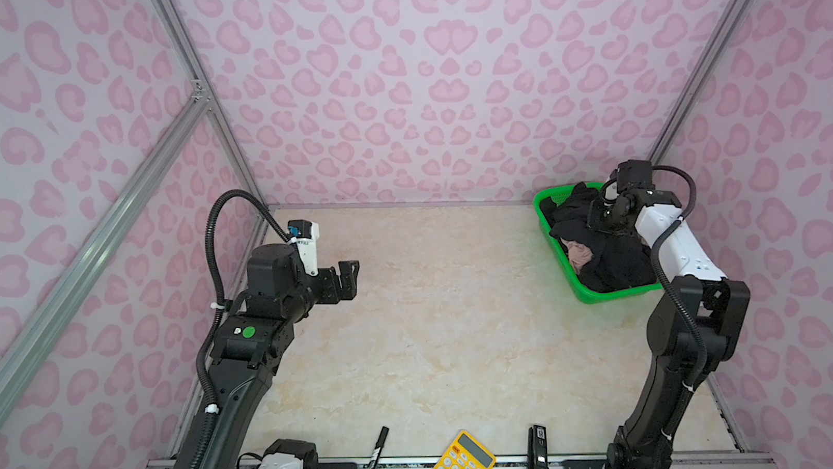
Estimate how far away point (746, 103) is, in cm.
83.1
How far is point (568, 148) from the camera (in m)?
1.118
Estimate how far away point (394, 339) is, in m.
0.945
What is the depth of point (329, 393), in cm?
86.6
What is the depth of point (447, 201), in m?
1.262
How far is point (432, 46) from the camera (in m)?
0.908
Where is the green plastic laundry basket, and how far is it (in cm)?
(558, 195), 114.3 cm
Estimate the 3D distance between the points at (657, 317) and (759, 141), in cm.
52.6
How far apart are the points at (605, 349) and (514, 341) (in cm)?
21.4
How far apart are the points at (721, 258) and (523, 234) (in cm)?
47.7
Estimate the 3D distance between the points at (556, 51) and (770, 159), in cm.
49.4
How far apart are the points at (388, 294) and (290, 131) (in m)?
0.520
